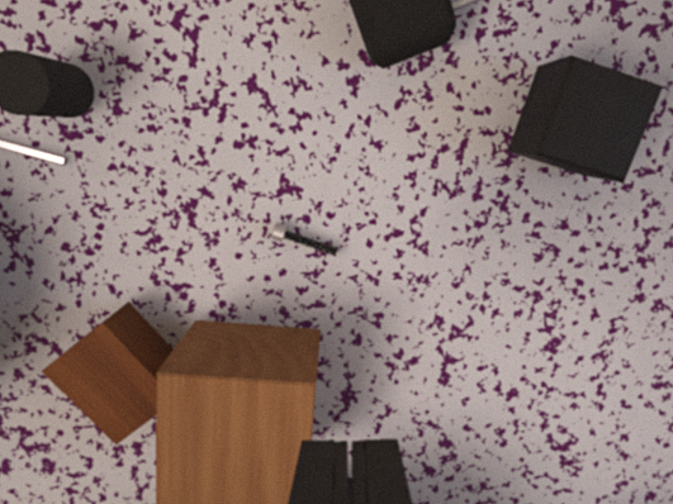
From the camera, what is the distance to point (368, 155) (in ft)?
0.632

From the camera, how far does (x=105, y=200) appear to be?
7.74 inches

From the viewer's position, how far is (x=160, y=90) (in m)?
0.188

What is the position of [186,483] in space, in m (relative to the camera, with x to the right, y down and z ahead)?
(-0.046, 0.071, 0.168)

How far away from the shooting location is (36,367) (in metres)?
0.210

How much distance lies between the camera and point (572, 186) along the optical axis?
195 mm

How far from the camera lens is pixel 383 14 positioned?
6.39 inches

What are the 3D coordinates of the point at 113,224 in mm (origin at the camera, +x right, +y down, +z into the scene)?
(-80, -10, 198)

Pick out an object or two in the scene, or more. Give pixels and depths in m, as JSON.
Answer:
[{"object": "cap", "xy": [38, 85], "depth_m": 0.159}, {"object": "cube", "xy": [233, 417], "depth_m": 0.163}, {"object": "block", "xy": [113, 372], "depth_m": 0.186}, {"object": "plug", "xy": [403, 6], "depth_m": 0.162}, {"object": "bolt", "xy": [294, 237], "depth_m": 0.195}]

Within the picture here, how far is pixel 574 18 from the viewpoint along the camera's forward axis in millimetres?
183

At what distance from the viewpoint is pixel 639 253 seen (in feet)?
0.657
